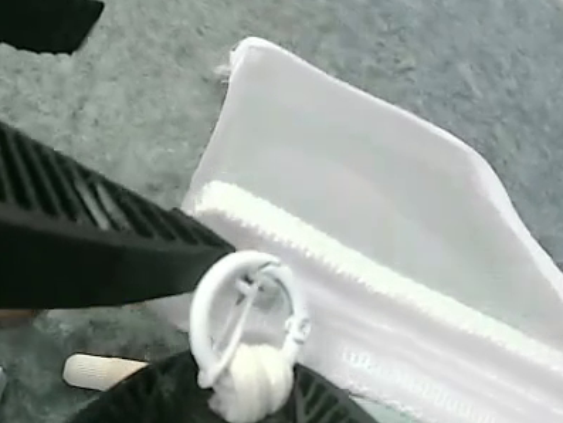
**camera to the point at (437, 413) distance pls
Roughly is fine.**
16cm

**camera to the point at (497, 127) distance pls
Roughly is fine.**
35cm

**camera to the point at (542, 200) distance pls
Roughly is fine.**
33cm

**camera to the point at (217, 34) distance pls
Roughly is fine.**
32cm

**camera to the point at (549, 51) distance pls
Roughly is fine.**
39cm

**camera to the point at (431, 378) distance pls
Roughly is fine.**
16cm

